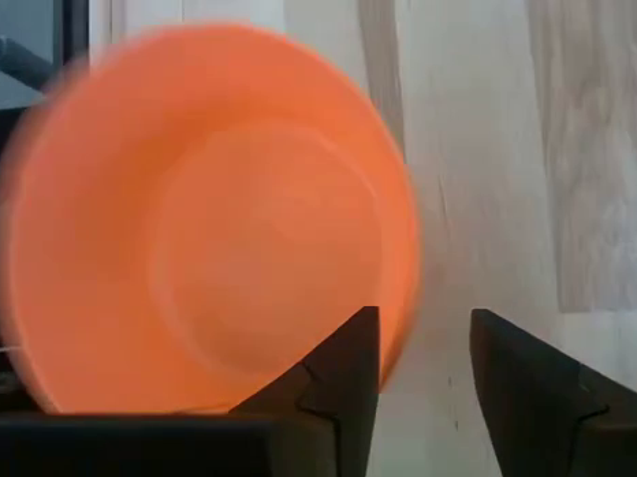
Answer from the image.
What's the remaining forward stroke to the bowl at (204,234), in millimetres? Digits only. 50
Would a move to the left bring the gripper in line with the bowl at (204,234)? yes
